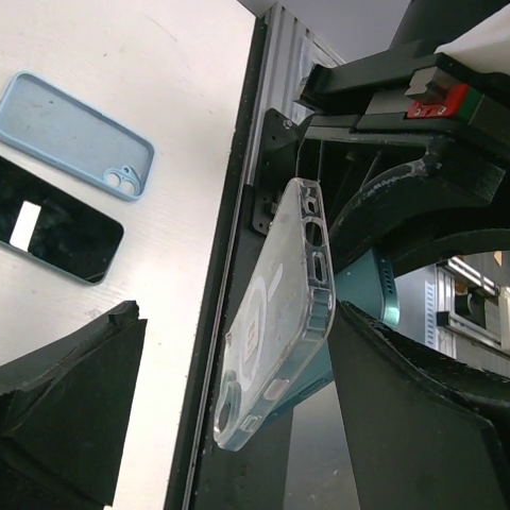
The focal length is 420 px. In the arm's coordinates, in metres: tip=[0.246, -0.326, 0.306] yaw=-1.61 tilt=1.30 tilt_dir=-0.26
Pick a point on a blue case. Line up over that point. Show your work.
Blue case: pixel (38, 119)
Going straight down, the gripper lands at: (40, 364)
Offset right in the picture ≈ -0.043 m
Offset up in the picture ≈ 0.220 m
Picture right, in the arm's axes = (cos(yaw), sin(yaw)) = (cos(-1.61), sin(-1.61)) = (-0.039, -0.999)
Picture up, in the arm's axes = (-sin(yaw), cos(yaw)) = (0.999, -0.039)
Move = offset right × picture right + offset up × picture up = -0.043 × (-0.039, -0.999) + 0.220 × (0.999, -0.039) = (0.221, 0.034) m
Target = tip + move = (0.246, -0.326) + (0.221, 0.034) = (0.467, -0.292) m
Distance to move = √(0.221² + 0.034²) = 0.224 m
Already lined up (within 0.02 m)? 0.224 ≥ 0.02, so no
